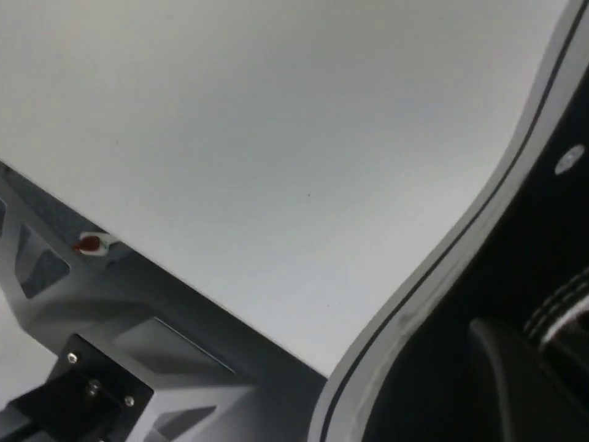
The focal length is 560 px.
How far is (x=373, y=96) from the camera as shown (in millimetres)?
333

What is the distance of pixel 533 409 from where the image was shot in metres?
0.09

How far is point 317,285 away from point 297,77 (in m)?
0.13

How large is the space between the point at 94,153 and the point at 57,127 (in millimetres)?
36

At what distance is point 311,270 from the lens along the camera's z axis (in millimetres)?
348

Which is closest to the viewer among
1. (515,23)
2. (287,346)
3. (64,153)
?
(515,23)

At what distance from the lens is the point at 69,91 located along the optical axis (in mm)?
395

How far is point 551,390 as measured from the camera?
0.09 metres

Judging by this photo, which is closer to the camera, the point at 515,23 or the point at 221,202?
the point at 515,23

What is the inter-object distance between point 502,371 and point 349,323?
253 millimetres

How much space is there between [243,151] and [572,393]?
0.946 ft

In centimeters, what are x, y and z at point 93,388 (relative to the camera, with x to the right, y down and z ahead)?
(-13.6, 11.4, 37.6)

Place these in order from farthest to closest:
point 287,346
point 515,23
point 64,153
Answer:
point 64,153 → point 287,346 → point 515,23

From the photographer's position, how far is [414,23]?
0.33 metres

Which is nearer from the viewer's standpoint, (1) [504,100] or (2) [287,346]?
(1) [504,100]

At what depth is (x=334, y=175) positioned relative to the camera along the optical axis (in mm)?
341

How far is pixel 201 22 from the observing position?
1.189 feet

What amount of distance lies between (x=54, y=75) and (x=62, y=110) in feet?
0.08

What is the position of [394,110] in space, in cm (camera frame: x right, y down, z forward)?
(5.9, -6.5, 33.0)

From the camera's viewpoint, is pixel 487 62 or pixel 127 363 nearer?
pixel 487 62

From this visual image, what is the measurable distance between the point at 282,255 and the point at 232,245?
0.113ft

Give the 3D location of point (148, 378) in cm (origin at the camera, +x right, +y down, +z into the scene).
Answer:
(-10.6, 11.4, 39.9)

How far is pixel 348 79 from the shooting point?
33.6 centimetres
